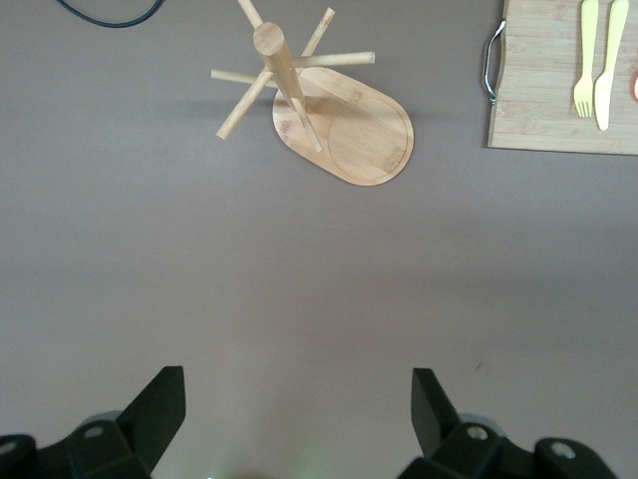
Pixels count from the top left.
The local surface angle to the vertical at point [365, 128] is 89 degrees.
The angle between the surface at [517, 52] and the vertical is 89 degrees.
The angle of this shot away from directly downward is 10 degrees.
